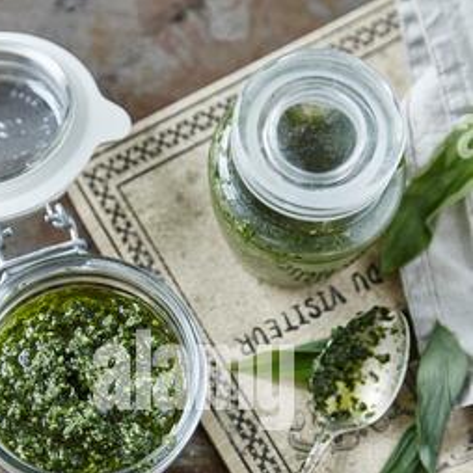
### Estimate the glass jar with pesto at pixel (x=308, y=166)'s real width, not how big it looks in the image. Report lengths in centimetres.
8.2 cm

### What's the camera depth reading for the glass jar with pesto at pixel (x=308, y=166), in centimetres?
60.8 cm

### Length of the straight line joining the green pesto in jar at pixel (x=82, y=380) and the glass jar with pesto at pixel (x=308, y=166), in centimetres?
10.6 cm

